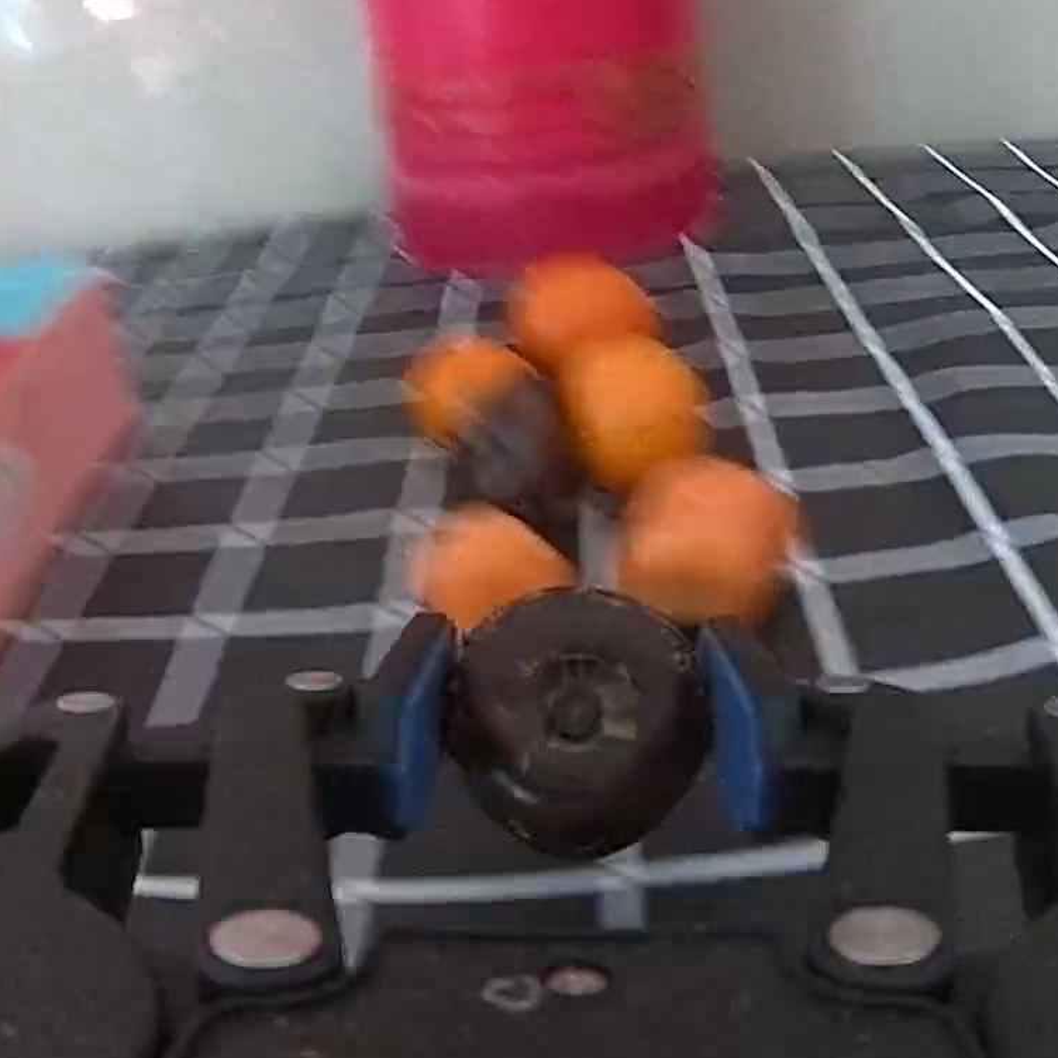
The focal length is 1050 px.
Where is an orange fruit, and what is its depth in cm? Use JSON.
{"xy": [631, 396], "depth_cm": 24.8}
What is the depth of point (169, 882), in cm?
15.0
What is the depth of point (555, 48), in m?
0.382
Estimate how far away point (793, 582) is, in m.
0.224
